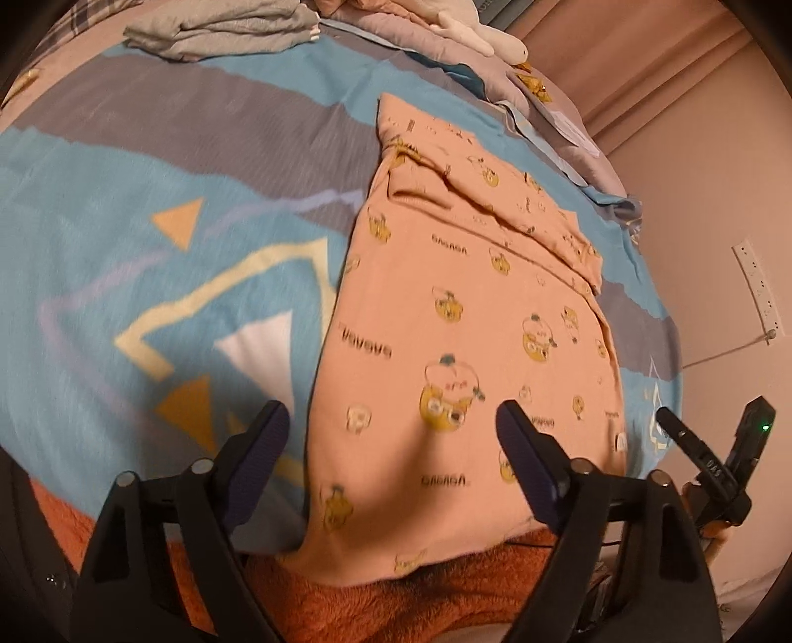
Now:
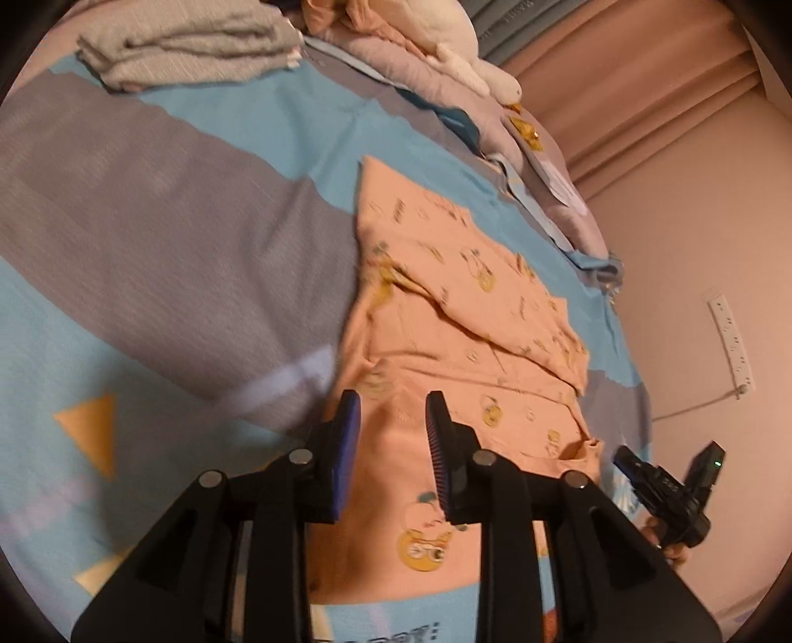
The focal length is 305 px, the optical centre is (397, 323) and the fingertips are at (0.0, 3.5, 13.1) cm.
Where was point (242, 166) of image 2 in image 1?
[290, 98]
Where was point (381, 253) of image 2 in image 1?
[396, 139]
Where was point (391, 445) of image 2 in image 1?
[408, 261]
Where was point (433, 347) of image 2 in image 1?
[440, 196]
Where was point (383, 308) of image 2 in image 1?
[399, 167]
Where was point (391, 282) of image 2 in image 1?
[404, 154]
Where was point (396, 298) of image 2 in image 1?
[408, 163]
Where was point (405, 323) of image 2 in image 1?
[416, 176]
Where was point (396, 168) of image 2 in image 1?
[409, 102]
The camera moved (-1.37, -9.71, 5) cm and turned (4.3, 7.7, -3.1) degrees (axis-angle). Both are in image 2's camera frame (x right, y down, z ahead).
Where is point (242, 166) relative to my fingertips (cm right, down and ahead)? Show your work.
Match in image 1: (290, 98)
Lens distortion: too large to triangulate
Depth ≈ 16.9 cm
Right of the camera ≈ -10.6 cm
Down from the camera ≈ -10.8 cm
From the fingertips = (right, down, depth) - fingertips = (-10.6, -10.8, 16.9) - (0.0, 3.5, 13.1) = (-10.6, -14.3, 3.8) cm
Between the fingers? no
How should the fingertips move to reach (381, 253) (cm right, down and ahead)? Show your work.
Match in image 1: (396, 139)
Lens distortion: too large to triangulate
Depth ≈ 18.7 cm
Right of the camera = (x - centre x) × depth / focal length = (381 - 397) × 18.7 / 305 = -1.0 cm
Down from the camera = (y - centre y) × depth / focal length = (253 - 323) × 18.7 / 305 = -4.3 cm
From the fingertips = (right, down, depth) - fingertips = (-1.0, -4.3, 18.7) - (0.0, 3.5, 13.1) = (-1.0, -7.8, 5.6) cm
Between the fingers? no
